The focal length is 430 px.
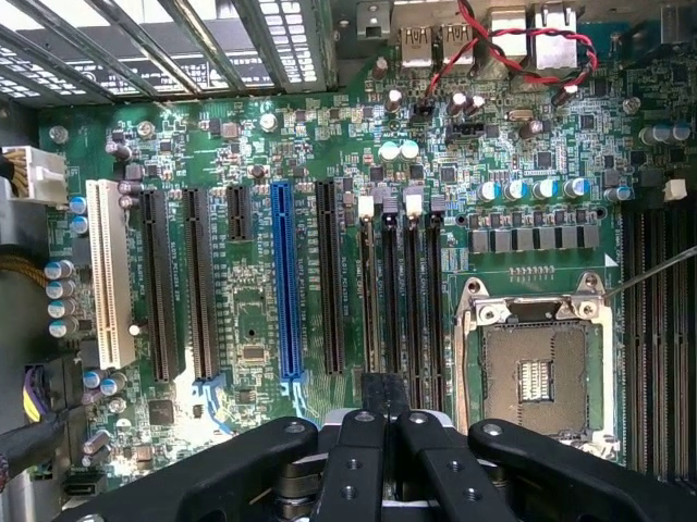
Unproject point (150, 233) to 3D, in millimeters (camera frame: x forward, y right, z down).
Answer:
(200, -92, -15)

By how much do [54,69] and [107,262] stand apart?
0.081m

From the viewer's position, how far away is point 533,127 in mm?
192

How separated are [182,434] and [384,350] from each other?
11.0cm

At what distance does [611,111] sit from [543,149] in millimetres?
37

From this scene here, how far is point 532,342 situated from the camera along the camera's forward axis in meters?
0.206

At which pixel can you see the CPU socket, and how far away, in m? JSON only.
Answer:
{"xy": [539, 375], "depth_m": 0.207}

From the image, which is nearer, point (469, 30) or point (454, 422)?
point (469, 30)

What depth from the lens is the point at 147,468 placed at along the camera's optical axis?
21.3cm

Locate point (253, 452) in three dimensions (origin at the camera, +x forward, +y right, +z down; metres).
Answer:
(0.094, -0.021, 0.041)

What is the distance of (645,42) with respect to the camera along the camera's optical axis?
7.44 inches

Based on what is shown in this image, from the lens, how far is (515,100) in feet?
0.664

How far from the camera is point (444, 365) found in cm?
20.6

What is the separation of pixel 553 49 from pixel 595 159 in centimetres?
6.0

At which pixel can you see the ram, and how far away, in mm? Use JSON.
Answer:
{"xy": [390, 315], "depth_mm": 205}

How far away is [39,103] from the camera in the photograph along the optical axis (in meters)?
0.199

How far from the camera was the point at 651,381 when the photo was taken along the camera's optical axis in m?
0.208

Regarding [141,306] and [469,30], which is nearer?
[469,30]
